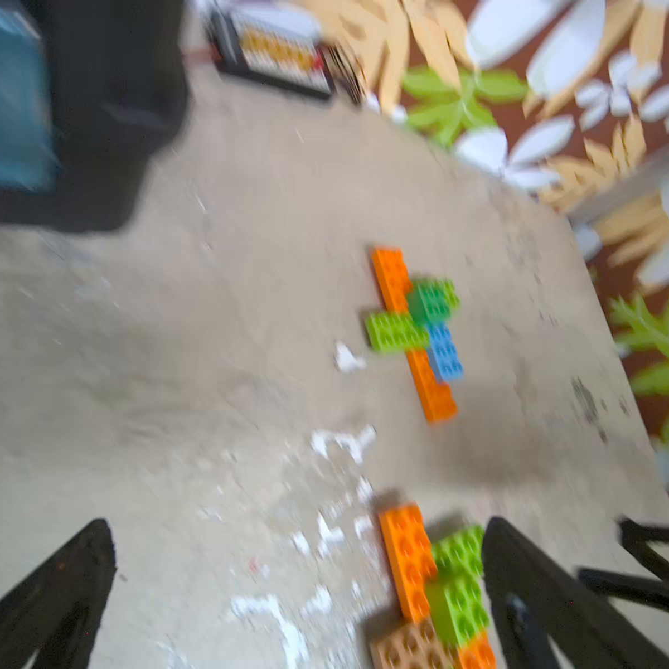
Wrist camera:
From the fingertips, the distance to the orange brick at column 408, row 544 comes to 8 inches.
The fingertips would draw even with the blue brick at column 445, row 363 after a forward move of 9 inches.
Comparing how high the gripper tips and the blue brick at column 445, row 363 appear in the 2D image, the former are lower.
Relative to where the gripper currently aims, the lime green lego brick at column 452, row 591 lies 4 inches right and 7 inches down.
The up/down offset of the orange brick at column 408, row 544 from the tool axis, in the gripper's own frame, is 6 inches down.
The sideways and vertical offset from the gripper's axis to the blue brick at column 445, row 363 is 5 inches right and 4 inches down.
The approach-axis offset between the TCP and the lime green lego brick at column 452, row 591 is 3 inches.
